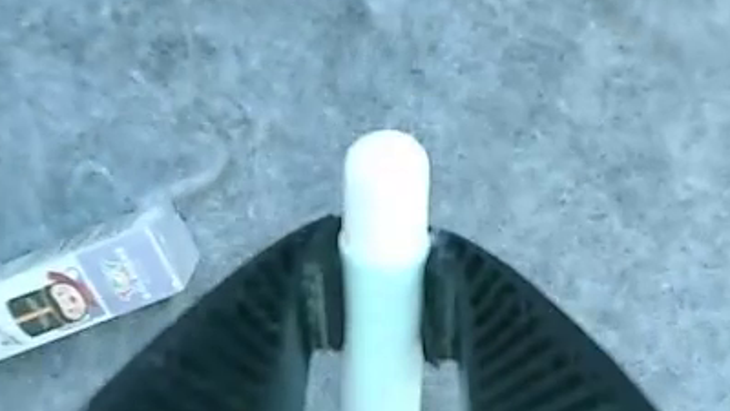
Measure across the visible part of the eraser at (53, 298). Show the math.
Actual size ≈ 1.8 cm
Edge pixels: (36, 254), (67, 335)
Size in pixels = √((67 - 36)² + (335 - 254)²) = 87 px
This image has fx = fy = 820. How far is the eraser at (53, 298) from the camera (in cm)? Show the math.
Depth = focal length × actual size / size in pixels = 820 × 1.8 / 87 = 17.0 cm
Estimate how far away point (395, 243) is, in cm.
12.4
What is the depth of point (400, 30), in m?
0.167
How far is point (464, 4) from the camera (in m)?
0.165
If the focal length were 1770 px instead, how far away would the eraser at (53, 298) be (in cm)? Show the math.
Depth = focal length × actual size / size in pixels = 1770 × 1.8 / 87 = 36.6 cm
